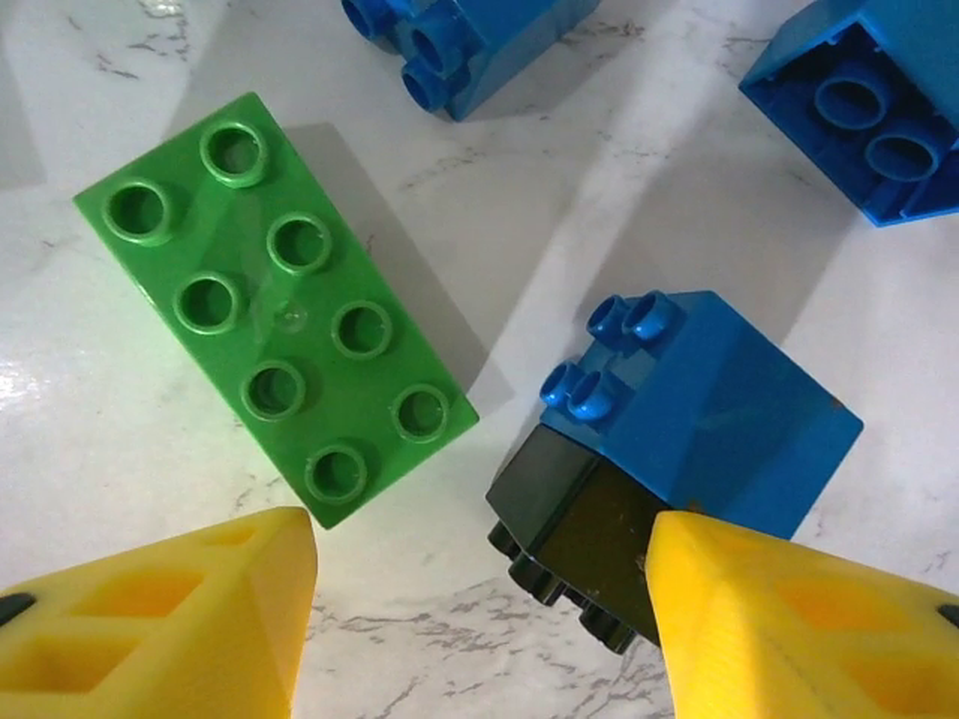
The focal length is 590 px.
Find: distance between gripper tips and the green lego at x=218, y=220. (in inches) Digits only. 2.5
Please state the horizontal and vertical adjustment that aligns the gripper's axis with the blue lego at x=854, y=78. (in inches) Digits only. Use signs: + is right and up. (2.7, 2.5)
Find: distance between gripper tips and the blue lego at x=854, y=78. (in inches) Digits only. 4.2
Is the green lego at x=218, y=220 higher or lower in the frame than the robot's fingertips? higher
